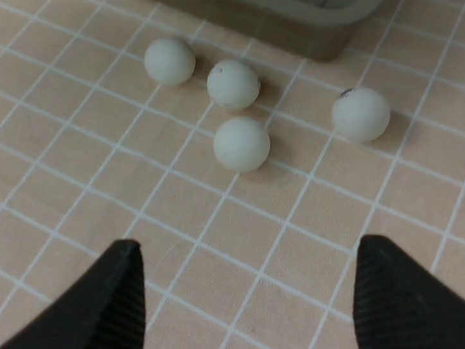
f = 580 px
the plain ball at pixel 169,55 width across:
0.039 metres
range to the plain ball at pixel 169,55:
0.437 metres
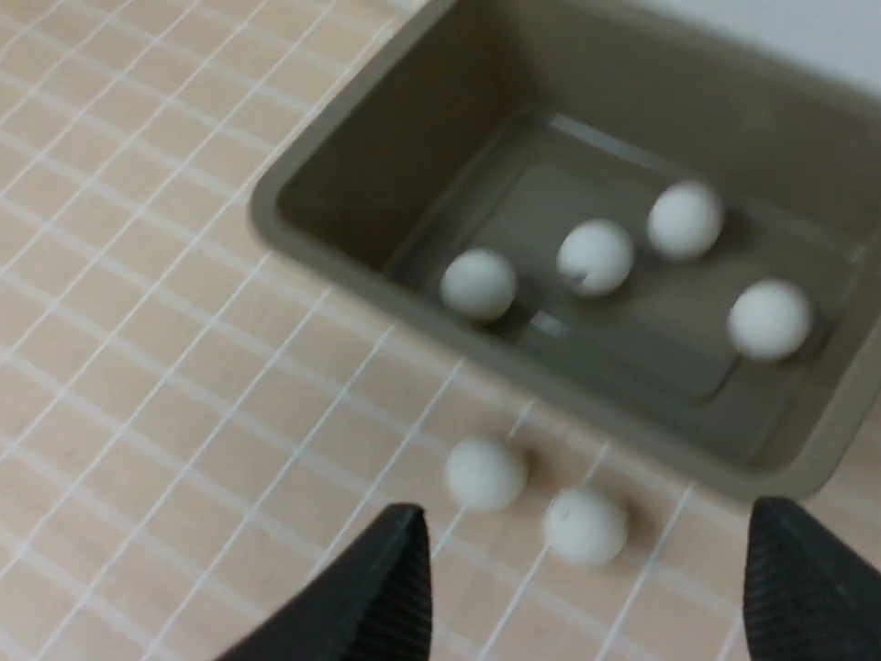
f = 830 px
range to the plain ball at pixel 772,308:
0.422 metres
